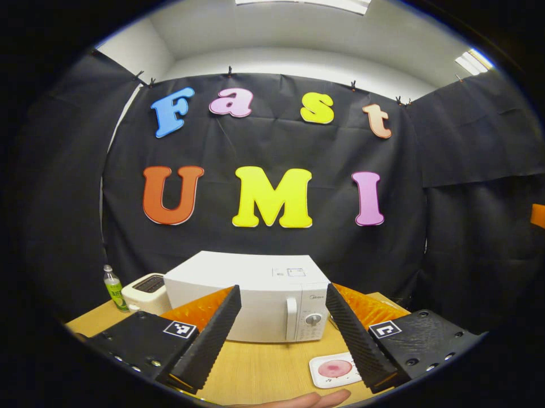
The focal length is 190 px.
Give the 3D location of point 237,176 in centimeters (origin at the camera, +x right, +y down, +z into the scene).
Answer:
(-15.2, -13.4, 76.5)

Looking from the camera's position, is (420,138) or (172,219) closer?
(172,219)

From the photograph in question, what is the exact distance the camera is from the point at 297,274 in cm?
43.2

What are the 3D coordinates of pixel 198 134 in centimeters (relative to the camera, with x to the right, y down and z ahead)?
(-35.8, -37.9, 76.2)

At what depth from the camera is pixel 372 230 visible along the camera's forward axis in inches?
30.81

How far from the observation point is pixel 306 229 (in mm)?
763

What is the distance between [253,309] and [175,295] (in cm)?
18.6

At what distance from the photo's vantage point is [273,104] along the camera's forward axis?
2.682 ft

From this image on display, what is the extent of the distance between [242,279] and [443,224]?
1.04 m

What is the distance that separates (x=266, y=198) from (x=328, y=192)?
11.05 inches

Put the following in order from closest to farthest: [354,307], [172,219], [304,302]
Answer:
[354,307] → [304,302] → [172,219]

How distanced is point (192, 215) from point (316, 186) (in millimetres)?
564

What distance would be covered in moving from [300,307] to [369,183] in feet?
2.36

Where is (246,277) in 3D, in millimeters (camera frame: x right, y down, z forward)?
(-66, 203, 404)

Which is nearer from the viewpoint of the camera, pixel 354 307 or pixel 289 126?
pixel 354 307

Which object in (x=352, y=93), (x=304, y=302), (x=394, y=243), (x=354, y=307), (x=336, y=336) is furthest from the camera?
(x=352, y=93)

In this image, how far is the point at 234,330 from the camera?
33.9cm

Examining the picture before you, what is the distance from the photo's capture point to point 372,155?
0.82 metres

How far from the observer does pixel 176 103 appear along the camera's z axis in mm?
755

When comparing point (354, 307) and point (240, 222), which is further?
point (240, 222)

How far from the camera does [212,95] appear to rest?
2.581 ft

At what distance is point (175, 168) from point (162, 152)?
0.427 feet

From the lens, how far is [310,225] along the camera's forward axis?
76.6cm
